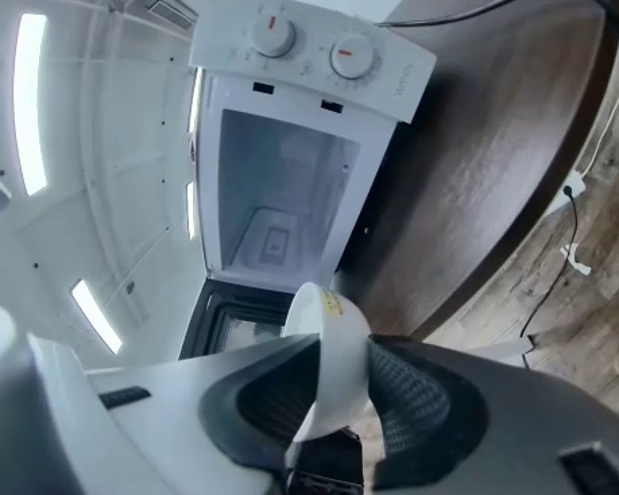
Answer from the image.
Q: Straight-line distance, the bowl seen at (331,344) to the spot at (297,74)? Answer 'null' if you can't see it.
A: Around 22.0 centimetres.
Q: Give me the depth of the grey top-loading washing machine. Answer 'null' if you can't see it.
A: null
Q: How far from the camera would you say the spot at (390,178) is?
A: 23.4 centimetres, roughly.
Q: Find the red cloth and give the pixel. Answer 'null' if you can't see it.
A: null
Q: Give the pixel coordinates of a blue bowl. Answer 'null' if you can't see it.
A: null
